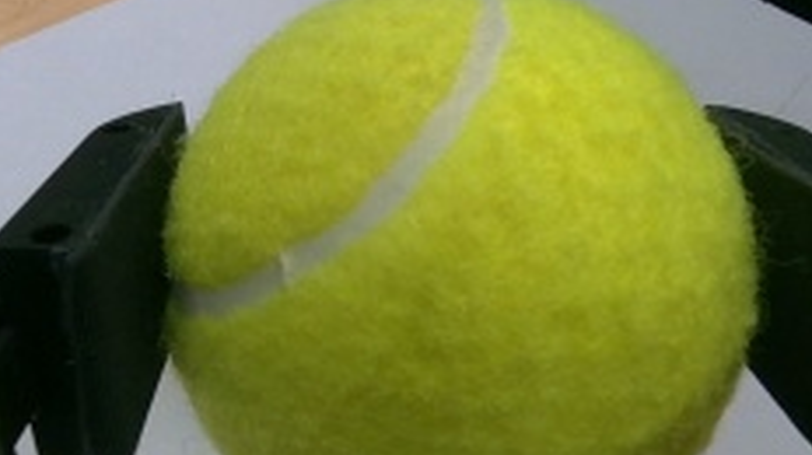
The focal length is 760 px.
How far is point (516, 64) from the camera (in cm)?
7.6
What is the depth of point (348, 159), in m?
0.07
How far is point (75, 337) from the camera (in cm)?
7.6
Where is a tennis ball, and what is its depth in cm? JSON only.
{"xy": [460, 232], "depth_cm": 7.0}
